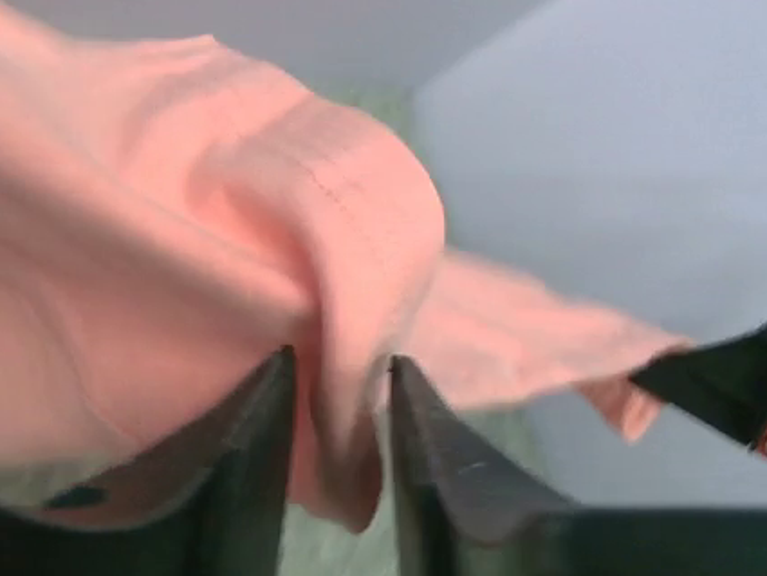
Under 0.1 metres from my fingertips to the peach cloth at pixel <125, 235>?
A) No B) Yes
B)
